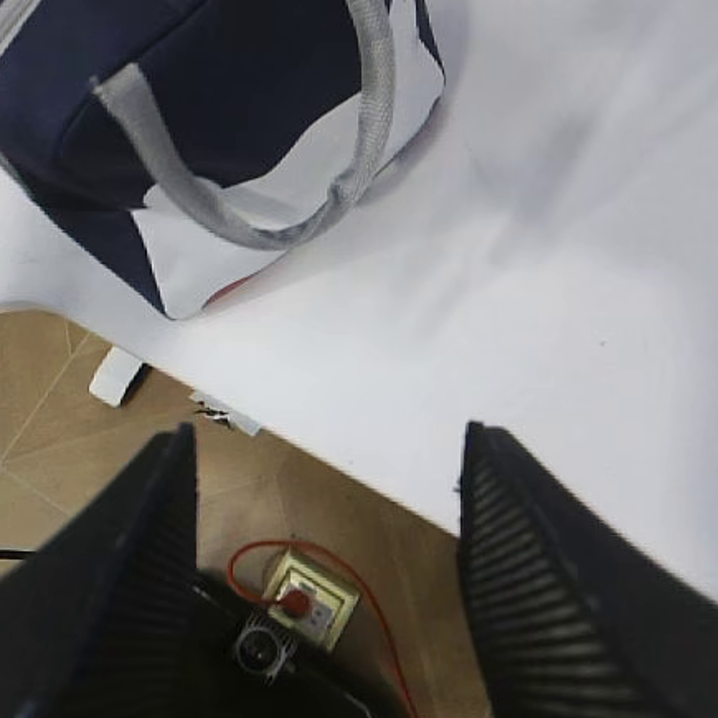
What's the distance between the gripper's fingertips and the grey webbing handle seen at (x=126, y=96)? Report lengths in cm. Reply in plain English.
Measured at the fingertips, my distance to the grey webbing handle seen at (x=126, y=96) is 24.8 cm.
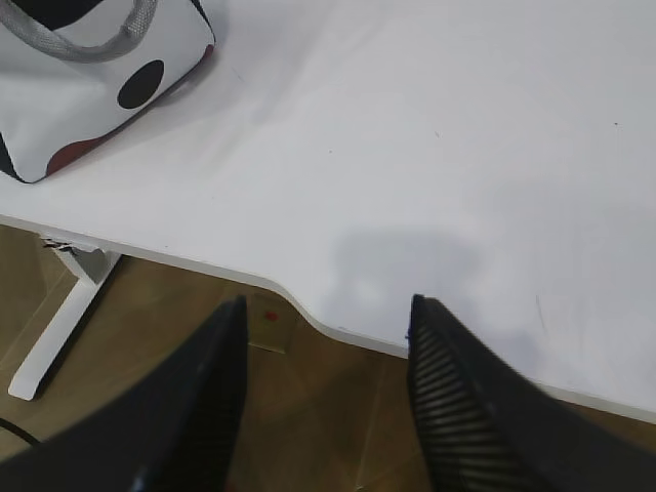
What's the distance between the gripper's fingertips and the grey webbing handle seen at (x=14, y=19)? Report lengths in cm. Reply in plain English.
Measured at the fingertips, my distance to the grey webbing handle seen at (x=14, y=19) is 31.1 cm.
